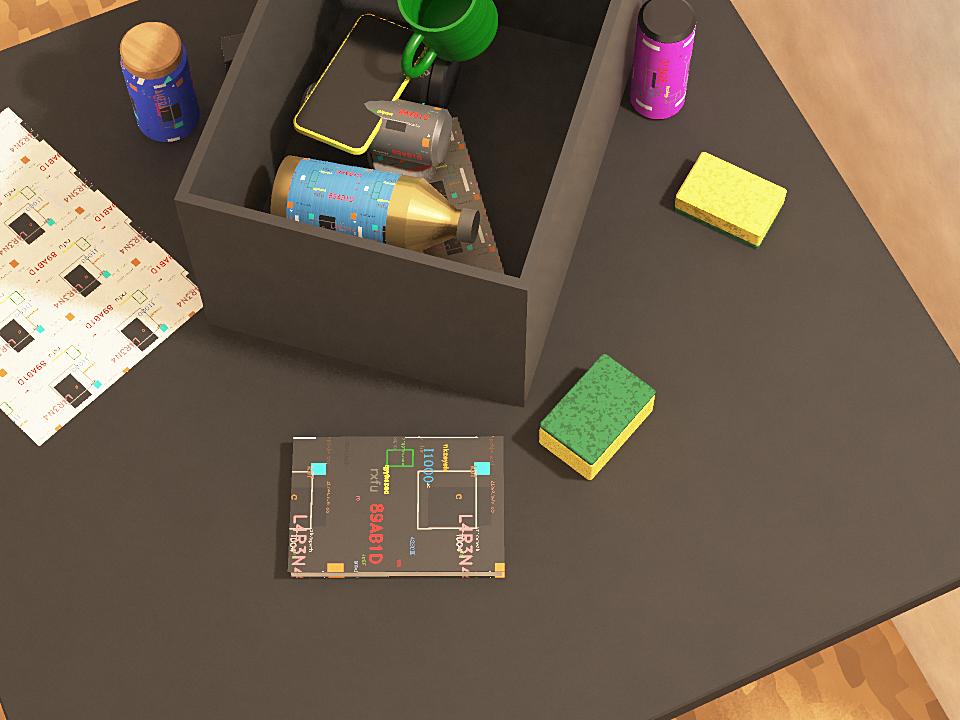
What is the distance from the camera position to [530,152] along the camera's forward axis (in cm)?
192.7

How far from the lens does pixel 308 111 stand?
1833 millimetres

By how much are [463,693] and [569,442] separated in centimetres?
23.4

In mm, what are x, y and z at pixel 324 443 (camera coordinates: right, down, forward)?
(-137, 73, 1779)

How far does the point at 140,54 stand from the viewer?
1838 mm

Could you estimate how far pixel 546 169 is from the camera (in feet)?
6.294

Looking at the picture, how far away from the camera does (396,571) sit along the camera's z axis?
5.662 ft

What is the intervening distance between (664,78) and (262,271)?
1.413 feet

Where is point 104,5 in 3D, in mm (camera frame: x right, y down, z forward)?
(-548, -518, 2959)

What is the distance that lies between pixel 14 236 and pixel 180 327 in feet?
0.616

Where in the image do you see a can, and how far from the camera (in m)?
(662, 57), 1.849 m

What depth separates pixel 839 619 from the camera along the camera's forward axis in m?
1.721

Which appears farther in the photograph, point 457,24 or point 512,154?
point 512,154

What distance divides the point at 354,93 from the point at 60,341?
35.0cm

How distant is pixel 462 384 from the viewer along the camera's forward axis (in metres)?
1.806

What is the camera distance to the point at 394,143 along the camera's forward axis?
183.5 centimetres

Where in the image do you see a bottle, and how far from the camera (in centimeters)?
(369, 204), 178.0 centimeters

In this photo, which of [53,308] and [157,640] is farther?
[53,308]
